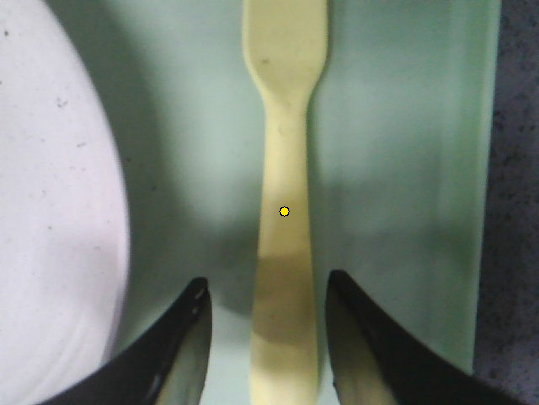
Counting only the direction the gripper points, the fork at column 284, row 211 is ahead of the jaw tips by 1.7 cm.
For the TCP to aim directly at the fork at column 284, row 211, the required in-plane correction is 0.2 cm right and 2.2 cm up.
